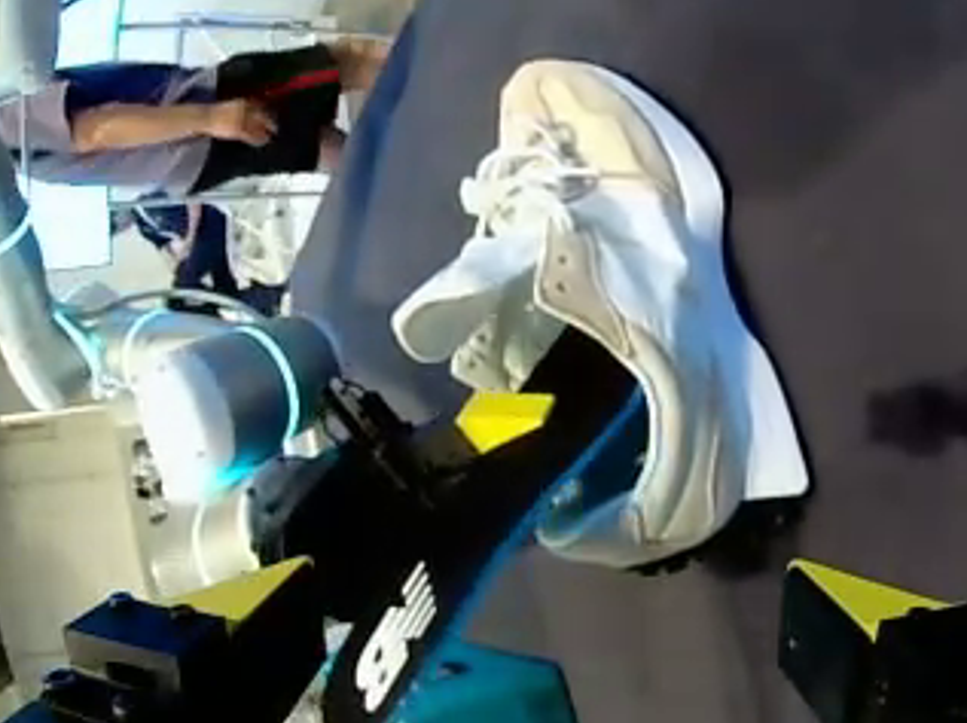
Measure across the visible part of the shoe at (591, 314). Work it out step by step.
Real size ≈ 14.2 cm
Edge pixels: (463, 381), (721, 248)
Size in pixels = √((721 − 463)² + (381 − 248)²) = 290 px
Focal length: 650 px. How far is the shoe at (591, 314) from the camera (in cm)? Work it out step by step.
Distance from the camera = focal length × real size ÷ size in pixels = 650 × 14.2 ÷ 290 = 31.8 cm
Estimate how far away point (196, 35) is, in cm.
293.1
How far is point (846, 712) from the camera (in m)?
0.067
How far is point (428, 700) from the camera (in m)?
0.456
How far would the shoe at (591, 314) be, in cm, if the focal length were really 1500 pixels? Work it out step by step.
Distance from the camera = focal length × real size ÷ size in pixels = 1500 × 14.2 ÷ 290 = 73.4 cm
